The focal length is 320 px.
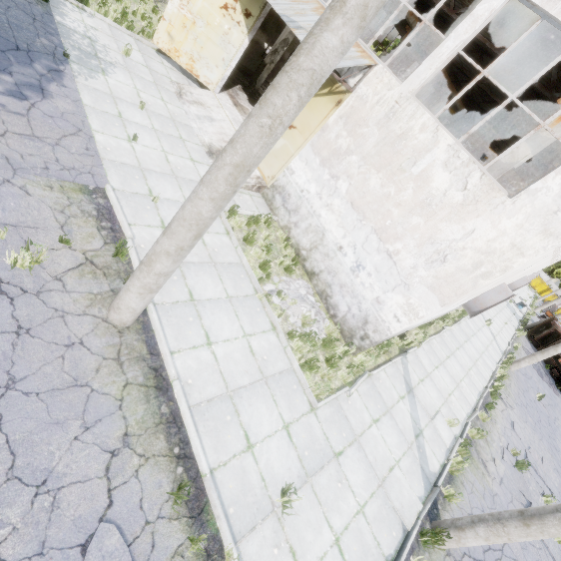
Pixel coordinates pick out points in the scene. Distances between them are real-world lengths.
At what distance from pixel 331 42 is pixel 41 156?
20.8 feet

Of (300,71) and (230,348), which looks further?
(230,348)

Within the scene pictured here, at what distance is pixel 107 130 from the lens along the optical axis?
7.95 m

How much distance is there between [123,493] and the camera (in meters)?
4.17

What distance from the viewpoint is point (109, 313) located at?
17.3 feet

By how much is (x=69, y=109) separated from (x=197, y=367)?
276 inches

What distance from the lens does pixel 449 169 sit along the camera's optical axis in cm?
785

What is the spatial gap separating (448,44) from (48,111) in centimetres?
962

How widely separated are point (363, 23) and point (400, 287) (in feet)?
22.9

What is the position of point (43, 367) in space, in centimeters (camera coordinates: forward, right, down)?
(429, -326, 119)

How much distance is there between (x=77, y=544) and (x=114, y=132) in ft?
27.8

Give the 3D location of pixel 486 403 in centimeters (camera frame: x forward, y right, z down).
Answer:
(1444, 887, 528)

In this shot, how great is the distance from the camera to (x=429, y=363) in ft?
42.6

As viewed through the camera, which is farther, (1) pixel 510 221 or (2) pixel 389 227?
(2) pixel 389 227

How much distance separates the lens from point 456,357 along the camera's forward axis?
50.9 ft

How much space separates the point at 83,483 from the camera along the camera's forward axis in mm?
3948

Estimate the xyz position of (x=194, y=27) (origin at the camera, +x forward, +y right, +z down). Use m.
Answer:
(11.69, -3.31, -9.69)

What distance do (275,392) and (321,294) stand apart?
4141mm

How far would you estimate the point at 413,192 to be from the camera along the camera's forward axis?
838cm

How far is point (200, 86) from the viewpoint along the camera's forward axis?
13.8 m

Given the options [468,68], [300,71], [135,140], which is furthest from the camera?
[468,68]

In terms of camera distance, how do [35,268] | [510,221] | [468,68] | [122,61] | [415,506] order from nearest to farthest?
[35,268] → [510,221] → [415,506] → [122,61] → [468,68]

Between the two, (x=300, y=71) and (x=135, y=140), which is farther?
(x=135, y=140)
